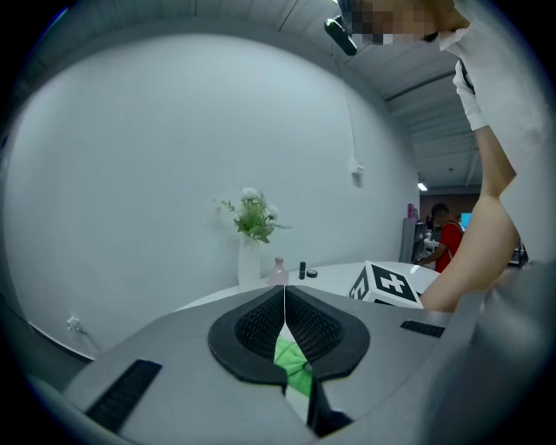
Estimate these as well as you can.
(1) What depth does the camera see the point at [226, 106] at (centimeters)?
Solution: 42.8 cm.
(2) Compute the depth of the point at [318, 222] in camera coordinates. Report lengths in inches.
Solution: 25.6 in.
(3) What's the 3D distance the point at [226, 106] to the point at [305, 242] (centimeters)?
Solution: 71.9 cm.
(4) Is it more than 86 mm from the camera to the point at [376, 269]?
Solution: Yes.
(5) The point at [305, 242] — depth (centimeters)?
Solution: 62.6 cm.
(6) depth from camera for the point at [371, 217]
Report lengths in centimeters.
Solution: 85.0 cm.
